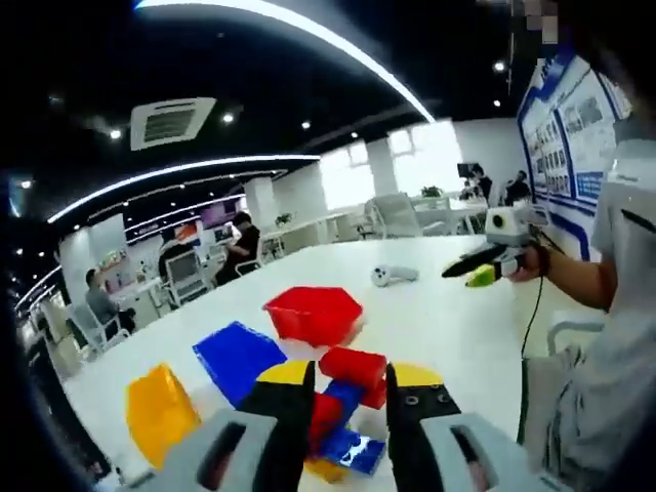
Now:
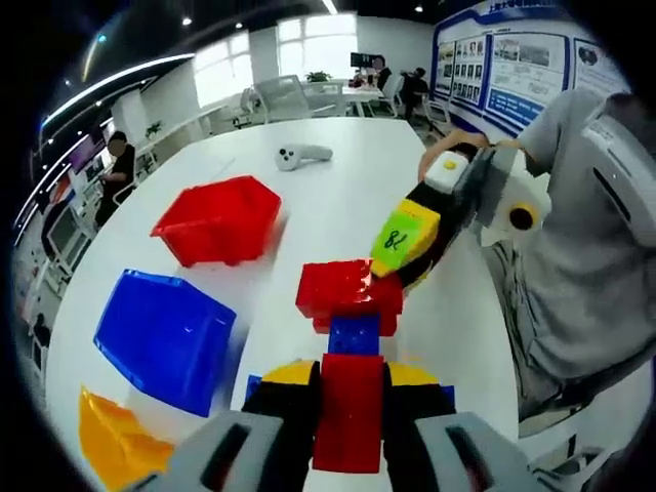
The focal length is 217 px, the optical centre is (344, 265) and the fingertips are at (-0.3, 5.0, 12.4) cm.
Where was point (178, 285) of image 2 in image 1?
[269, 342]
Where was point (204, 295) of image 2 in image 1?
[283, 352]
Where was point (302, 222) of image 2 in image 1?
[374, 330]
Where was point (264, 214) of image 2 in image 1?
[345, 318]
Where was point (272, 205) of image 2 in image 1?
[353, 312]
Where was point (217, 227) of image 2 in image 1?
[307, 317]
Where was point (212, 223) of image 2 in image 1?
[304, 314]
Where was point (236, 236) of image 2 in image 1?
[320, 328]
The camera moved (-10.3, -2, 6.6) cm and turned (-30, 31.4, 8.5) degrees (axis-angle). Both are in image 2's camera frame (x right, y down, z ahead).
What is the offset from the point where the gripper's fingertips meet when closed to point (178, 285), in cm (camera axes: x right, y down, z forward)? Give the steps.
Same point in image 1: (269, 342)
Lens distortion: too large to triangulate
Depth ≈ 15.8 cm
Right of the camera ≈ -15.4 cm
Down from the camera ≈ 1.8 cm
From the fingertips = (right, down, depth) − fingertips = (-15.4, 1.8, 15.8) − (-0.3, 5.0, 12.4) = (-15.1, -3.2, 3.4) cm
Between the fingers? no
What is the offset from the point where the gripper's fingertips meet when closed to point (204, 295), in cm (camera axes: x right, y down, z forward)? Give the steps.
Same point in image 1: (283, 352)
Lens distortion: too large to triangulate
Depth ≈ 17.6 cm
Right of the camera ≈ -13.5 cm
Down from the camera ≈ 2.9 cm
From the fingertips = (right, down, depth) − fingertips = (-13.5, 2.9, 17.6) − (-0.3, 5.0, 12.4) = (-13.2, -2.1, 5.2) cm
Between the fingers? no
